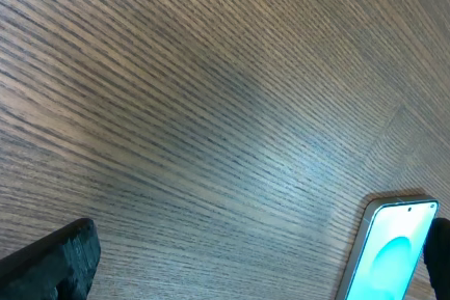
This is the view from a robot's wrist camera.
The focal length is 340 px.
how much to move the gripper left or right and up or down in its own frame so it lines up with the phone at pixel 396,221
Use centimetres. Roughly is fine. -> 9cm right and 8cm down
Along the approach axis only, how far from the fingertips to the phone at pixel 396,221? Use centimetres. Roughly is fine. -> 9cm
